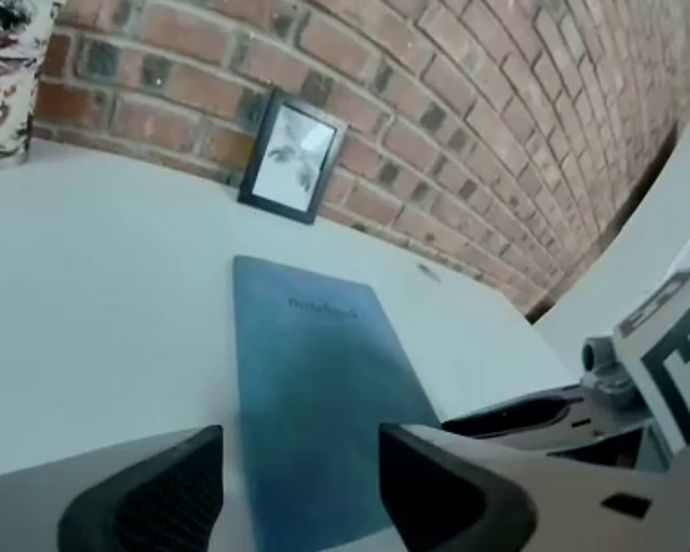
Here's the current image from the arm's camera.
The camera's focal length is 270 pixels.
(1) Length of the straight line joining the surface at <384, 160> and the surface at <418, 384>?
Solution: approx. 13.7 in
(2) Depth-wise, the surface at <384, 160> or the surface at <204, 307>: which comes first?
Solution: the surface at <204, 307>
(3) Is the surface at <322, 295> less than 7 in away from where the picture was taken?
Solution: no
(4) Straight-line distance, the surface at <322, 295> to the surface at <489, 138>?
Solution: approx. 18.5 in
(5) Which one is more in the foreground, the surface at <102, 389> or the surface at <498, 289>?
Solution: the surface at <102, 389>
